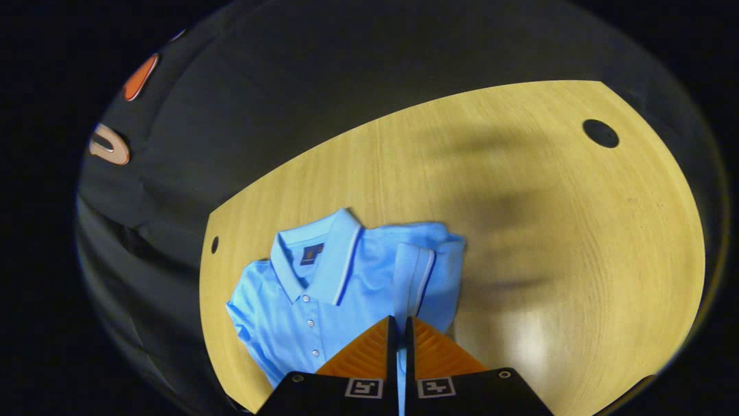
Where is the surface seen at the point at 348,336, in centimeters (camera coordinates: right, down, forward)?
(-2.6, 14.8, 19.0)

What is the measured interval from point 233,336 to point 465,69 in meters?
0.636

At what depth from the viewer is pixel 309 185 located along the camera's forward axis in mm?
323

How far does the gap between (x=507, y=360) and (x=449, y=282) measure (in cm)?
10.0

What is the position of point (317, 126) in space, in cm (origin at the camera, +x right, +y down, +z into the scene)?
(-8.3, -14.4, 31.3)

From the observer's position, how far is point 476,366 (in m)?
0.065

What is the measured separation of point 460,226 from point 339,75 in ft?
0.787

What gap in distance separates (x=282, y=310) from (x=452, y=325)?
8.40 inches

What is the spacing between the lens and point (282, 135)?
0.321 metres

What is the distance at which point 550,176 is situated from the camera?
15.4cm

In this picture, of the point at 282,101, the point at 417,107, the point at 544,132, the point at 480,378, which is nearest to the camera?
the point at 480,378

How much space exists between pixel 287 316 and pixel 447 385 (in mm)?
245

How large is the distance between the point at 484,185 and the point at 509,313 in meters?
0.133

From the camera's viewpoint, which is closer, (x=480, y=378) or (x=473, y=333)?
(x=480, y=378)

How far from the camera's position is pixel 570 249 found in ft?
0.401

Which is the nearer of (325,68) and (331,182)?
(325,68)

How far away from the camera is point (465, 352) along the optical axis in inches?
3.09

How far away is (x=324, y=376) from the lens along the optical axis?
61 millimetres

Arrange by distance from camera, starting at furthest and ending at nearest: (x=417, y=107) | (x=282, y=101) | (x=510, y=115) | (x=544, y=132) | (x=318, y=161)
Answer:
(x=318, y=161), (x=417, y=107), (x=282, y=101), (x=510, y=115), (x=544, y=132)

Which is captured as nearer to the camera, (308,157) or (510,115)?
(510,115)

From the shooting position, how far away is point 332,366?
7.5cm

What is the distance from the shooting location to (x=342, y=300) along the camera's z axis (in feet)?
0.689

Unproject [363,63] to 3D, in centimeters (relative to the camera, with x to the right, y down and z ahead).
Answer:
(-1.4, -19.3, 20.5)
